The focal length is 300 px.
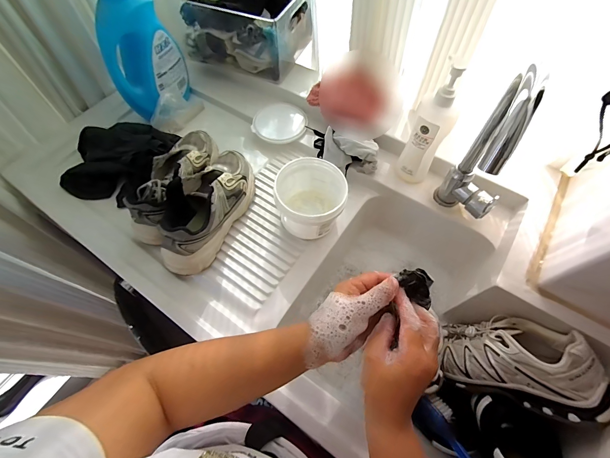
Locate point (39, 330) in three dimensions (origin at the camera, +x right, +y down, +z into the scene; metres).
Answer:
(-0.744, 0.284, 0.830)

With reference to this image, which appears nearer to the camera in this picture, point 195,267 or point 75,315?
point 195,267

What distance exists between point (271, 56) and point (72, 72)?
47.5 centimetres

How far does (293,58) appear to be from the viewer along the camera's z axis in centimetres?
73.7

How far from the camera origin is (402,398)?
11.32 inches

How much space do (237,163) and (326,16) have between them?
0.378 m

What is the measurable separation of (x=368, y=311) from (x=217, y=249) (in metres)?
0.320

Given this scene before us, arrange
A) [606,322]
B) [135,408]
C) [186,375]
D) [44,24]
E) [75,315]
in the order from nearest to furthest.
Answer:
[135,408], [186,375], [606,322], [44,24], [75,315]

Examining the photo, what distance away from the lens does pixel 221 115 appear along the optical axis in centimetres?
88.2

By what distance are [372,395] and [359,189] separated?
0.431 meters

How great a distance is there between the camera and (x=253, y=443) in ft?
1.211

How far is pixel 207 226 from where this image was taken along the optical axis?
0.482 metres

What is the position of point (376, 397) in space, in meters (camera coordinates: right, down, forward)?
(0.070, 0.165, 0.292)

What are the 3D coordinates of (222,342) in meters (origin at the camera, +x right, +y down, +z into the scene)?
(-0.095, 0.132, 0.343)

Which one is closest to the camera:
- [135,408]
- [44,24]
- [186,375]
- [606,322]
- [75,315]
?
[135,408]

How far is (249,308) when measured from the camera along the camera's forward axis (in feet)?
1.622

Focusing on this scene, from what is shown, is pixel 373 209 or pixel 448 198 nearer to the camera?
pixel 448 198

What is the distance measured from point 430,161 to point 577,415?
43.5 cm

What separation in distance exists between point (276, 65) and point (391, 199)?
0.396 metres

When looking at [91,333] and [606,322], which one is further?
[91,333]

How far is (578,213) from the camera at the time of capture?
1.607 feet

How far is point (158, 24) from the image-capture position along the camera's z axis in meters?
0.634

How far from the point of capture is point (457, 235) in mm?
615
